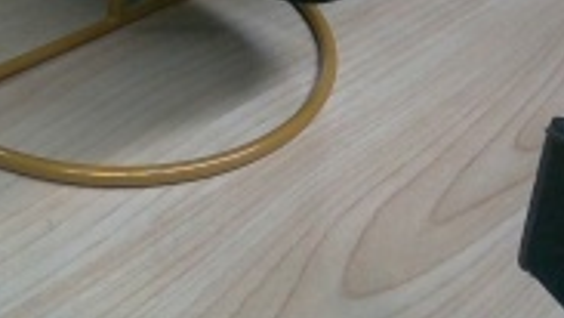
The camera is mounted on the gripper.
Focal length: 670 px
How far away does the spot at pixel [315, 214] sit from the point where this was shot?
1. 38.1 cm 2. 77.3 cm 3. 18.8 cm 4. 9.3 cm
3.
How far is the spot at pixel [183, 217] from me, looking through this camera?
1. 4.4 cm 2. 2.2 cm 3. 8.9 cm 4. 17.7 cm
4.
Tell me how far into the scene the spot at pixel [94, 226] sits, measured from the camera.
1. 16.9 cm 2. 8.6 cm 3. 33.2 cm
1.
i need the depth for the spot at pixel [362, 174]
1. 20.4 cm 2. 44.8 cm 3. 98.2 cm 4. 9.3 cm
1.
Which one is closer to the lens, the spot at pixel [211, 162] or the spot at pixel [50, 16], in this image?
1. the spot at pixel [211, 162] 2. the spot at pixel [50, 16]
1.
